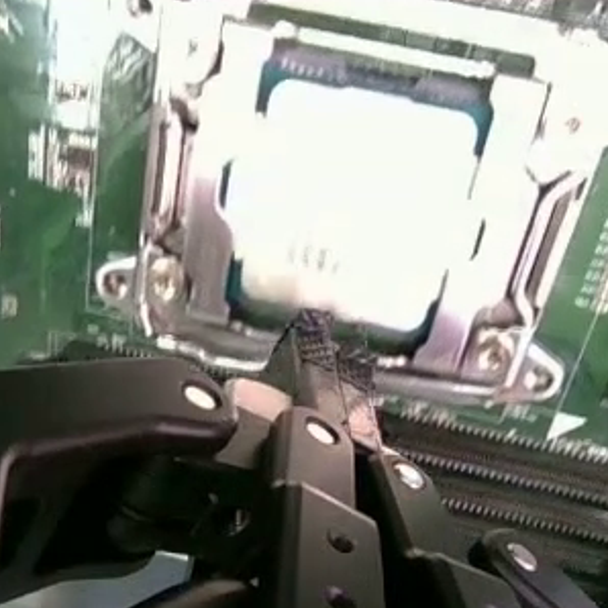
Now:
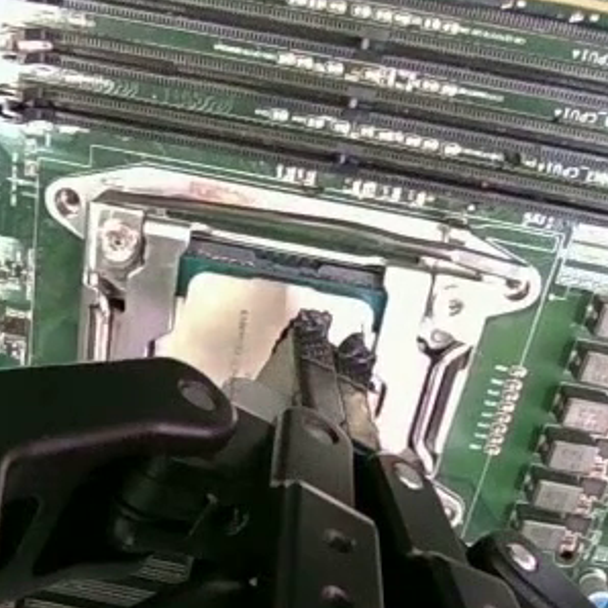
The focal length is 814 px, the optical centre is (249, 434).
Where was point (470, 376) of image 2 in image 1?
[581, 216]
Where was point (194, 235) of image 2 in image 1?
[278, 43]
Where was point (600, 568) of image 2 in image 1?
out of view
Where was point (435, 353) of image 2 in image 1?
[543, 187]
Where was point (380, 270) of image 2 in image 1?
[487, 82]
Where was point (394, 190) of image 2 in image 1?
out of view
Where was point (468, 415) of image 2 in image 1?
[576, 263]
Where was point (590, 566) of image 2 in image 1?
out of view
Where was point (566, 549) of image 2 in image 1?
out of view
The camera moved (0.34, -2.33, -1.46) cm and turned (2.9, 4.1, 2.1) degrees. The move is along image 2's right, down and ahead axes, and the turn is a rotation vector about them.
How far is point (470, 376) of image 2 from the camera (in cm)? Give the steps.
Match in image 1: (581, 216)
Lens distortion: small
With the camera's turn undone = (581, 216) rotated by (-2.9, -4.1, -2.1) degrees = (504, 254)
Shift in y = 254 - 376 = -122 px
Pixels from centre = 254 - 434 = -180 px
Depth = (focal length × move down - pixels from centre × move ahead) / shift = (814 × (-2.33) - (-180) × (-1.46)) / (-122) = (-1896.62 - 262.8) / (-122) = -2159.42 / (-122) = 17.7 cm
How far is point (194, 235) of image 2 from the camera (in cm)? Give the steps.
Match in image 1: (278, 43)
Lens distortion: small
With the camera's turn undone = (278, 43) rotated by (-2.9, -4.1, -2.1) degrees = (206, 93)
Shift in y = 93 - 235 = -142 px
Pixels from centre = 93 - 434 = -341 px
Depth = (focal length × move down - pixels from centre × move ahead) / shift = (814 × (-2.33) - (-341) × (-1.46)) / (-142) = (-1896.62 - 497.86) / (-142) = -2394.48 / (-142) = 16.9 cm
